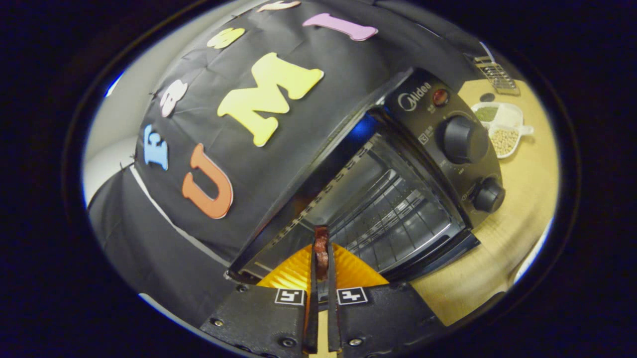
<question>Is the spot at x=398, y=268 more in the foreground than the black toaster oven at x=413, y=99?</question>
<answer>no</answer>
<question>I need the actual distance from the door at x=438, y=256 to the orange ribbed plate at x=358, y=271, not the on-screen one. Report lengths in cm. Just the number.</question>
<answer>11.8</answer>
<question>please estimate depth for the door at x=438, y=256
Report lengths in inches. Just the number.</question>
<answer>4.9</answer>
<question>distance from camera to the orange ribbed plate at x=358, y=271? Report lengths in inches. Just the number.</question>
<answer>3.3</answer>
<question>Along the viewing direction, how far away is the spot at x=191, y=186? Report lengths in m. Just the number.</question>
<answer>0.557</answer>
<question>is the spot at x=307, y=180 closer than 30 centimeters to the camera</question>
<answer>yes</answer>
